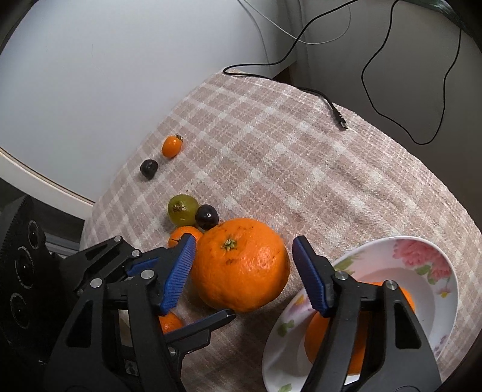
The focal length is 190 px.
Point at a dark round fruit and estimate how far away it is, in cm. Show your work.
Location: (206, 214)
Edges: (196, 223), (216, 210)
Size in pixels = sqrt((216 - 196)^2 + (223 - 210)^2) = 24 px
Physical size: about 2.2 cm
Depth = focal length * physical size / size in pixels = 190 * 2.2 / 24 = 17.4 cm
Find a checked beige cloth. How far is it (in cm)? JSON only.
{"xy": [265, 153], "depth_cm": 19.1}
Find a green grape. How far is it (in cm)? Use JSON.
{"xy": [183, 207], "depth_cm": 16.7}
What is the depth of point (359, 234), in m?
0.134
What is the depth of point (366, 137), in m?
0.164
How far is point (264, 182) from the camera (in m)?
0.180
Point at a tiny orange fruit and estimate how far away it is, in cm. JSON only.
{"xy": [171, 147], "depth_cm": 22.0}
